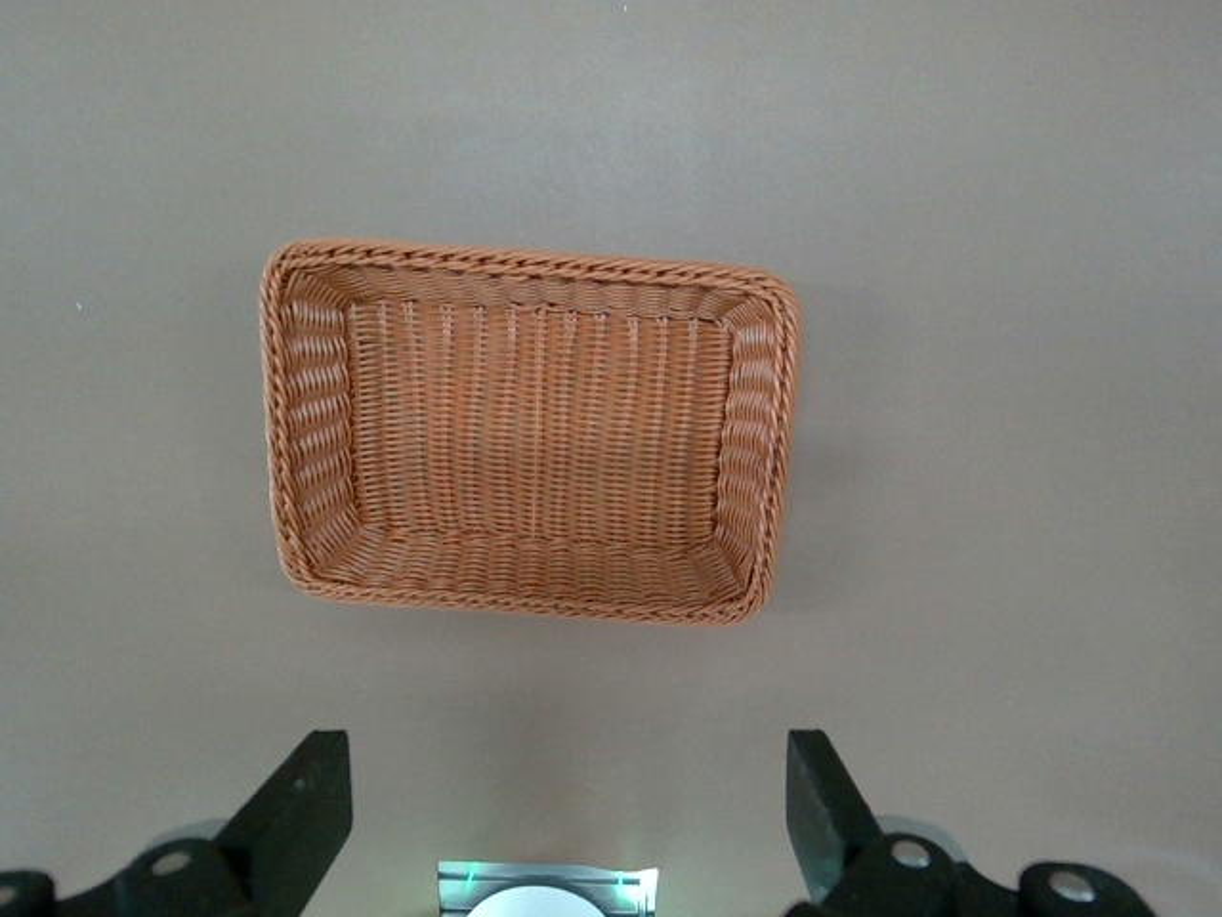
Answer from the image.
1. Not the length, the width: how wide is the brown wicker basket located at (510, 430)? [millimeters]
243
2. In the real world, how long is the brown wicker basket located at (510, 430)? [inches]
13.5
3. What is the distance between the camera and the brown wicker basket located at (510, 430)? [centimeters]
55.1
